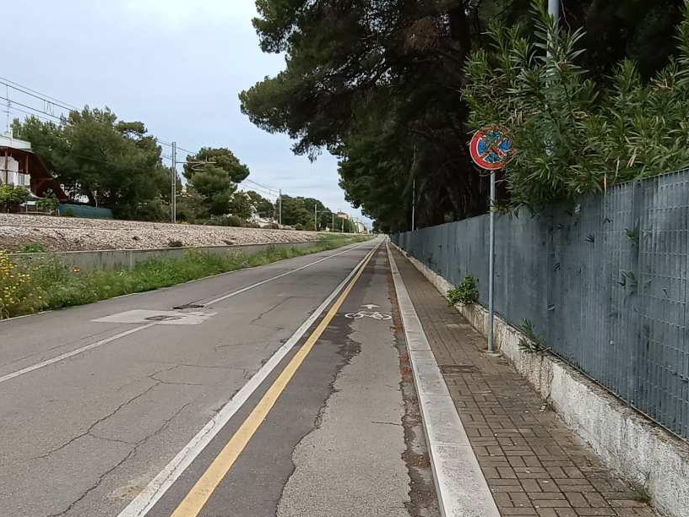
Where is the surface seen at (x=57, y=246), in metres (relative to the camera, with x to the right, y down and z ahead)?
(-10.44, -0.44, 21.84)

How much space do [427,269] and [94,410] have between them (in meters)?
21.3

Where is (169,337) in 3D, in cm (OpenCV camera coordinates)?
(-289, 129, 998)

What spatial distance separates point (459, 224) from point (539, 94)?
9366 mm

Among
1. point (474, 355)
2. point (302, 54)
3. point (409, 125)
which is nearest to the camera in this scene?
point (474, 355)

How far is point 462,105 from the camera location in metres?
20.0

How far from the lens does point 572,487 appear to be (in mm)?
4089

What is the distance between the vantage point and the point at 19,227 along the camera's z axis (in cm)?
2208

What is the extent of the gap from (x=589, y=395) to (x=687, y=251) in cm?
159

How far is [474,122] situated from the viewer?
6782mm

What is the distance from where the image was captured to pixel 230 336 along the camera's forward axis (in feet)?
33.6

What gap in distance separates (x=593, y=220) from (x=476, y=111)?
1.82m

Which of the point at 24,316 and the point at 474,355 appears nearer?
the point at 474,355

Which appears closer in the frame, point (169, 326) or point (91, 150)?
point (169, 326)

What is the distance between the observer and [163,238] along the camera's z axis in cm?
3220

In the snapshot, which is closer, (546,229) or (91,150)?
(546,229)

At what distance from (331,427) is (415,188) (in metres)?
39.3

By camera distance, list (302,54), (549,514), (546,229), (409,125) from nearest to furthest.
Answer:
(549,514) < (546,229) < (302,54) < (409,125)

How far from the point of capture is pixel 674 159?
4.79 m

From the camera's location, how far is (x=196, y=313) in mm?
13014

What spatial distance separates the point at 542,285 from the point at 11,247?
16.7 metres

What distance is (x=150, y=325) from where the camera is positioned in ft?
36.7

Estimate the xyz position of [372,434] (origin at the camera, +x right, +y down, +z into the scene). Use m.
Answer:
(0.24, 1.54, 5.45)
